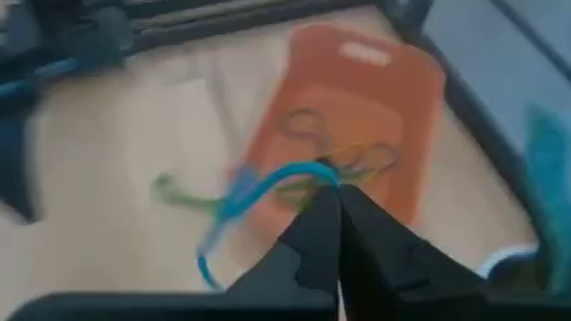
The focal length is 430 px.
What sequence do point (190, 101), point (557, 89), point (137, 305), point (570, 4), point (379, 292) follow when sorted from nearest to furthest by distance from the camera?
point (137, 305) → point (379, 292) → point (190, 101) → point (557, 89) → point (570, 4)

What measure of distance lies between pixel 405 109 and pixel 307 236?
37.7cm

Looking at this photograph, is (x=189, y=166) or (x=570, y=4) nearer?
(x=189, y=166)

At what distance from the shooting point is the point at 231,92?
455 millimetres

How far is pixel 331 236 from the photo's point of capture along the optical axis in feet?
0.262

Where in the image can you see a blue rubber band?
[250,202]

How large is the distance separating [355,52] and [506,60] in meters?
1.496

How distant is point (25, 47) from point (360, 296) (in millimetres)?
471

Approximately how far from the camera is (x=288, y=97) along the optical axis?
433mm

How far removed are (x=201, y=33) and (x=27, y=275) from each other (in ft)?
0.978

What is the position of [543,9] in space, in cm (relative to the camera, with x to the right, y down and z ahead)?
(113.1, -66.0, 184.3)

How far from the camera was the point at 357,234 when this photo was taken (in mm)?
80

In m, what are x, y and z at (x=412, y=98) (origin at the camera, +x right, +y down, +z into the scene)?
(0.123, -0.060, 0.417)

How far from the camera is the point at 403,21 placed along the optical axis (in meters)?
0.501

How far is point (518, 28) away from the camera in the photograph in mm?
1762

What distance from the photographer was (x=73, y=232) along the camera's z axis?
1.194 feet

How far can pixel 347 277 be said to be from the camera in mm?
86

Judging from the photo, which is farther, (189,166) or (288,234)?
(189,166)
